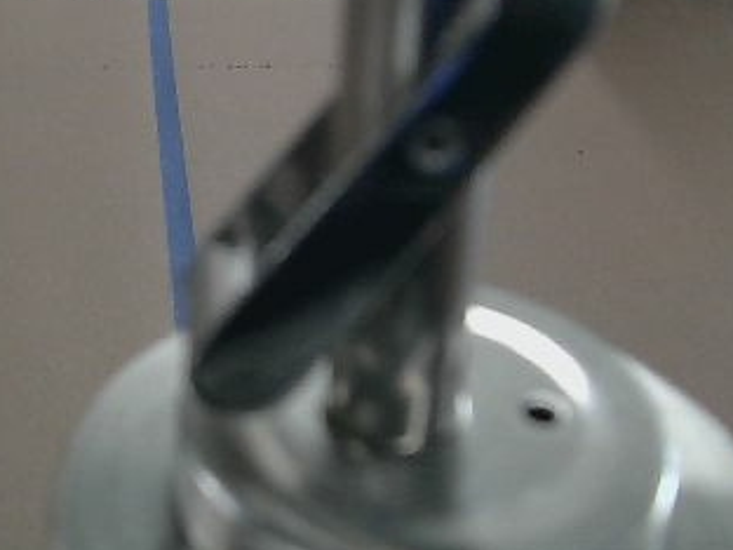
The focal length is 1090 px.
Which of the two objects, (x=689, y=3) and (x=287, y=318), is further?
(x=689, y=3)

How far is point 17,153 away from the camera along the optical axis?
16.77 inches

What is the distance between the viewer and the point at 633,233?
433mm

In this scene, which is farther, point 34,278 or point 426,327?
point 34,278

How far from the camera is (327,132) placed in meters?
0.129

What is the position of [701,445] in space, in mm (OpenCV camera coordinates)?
(49, 25, 167)

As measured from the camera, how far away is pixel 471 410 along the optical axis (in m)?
0.152

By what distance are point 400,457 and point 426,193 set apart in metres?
0.038

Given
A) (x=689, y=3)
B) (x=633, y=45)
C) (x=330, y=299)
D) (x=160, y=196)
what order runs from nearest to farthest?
(x=330, y=299), (x=160, y=196), (x=633, y=45), (x=689, y=3)

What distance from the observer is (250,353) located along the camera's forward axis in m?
0.137

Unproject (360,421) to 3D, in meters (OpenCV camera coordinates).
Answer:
(-0.001, 0.019, 0.144)

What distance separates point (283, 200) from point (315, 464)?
0.113 feet

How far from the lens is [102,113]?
456mm

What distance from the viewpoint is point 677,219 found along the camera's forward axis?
44.4 centimetres

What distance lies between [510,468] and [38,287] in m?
0.256

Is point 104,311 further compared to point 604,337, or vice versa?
point 604,337

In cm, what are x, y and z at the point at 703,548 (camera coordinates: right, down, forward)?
(4.4, 3.6, 15.2)

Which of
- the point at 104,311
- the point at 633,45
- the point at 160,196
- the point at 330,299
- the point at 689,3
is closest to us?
the point at 330,299

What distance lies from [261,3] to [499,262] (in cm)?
22.6

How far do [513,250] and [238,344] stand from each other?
289mm

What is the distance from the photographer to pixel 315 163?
131 millimetres

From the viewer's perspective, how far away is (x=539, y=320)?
0.171m

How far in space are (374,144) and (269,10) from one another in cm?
45.1
